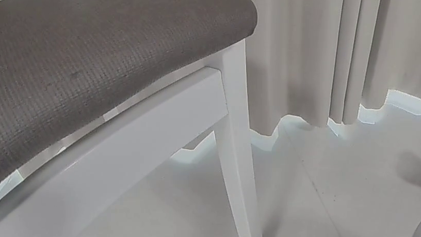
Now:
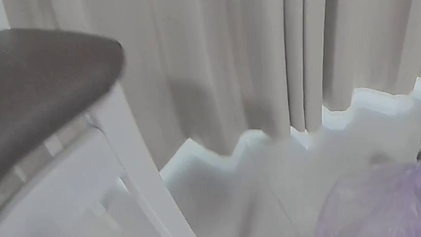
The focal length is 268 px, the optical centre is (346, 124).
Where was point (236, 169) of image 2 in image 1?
[273, 150]
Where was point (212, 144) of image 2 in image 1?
[255, 123]
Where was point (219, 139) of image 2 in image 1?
[263, 118]
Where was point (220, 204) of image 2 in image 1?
[256, 180]
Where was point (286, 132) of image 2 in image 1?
[324, 121]
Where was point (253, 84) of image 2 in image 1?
[301, 72]
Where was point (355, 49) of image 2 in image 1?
[397, 52]
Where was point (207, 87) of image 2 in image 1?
[261, 67]
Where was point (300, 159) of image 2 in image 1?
[334, 149]
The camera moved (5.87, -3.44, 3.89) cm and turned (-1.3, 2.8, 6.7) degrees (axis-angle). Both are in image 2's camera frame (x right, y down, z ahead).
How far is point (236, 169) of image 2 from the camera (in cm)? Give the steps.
In image 1: (273, 150)
Lens distortion: too large to triangulate
Depth by eye ~ 62.5 cm
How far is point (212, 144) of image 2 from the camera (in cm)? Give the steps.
In image 1: (255, 123)
Lens distortion: too large to triangulate
Depth by eye ~ 60.3 cm
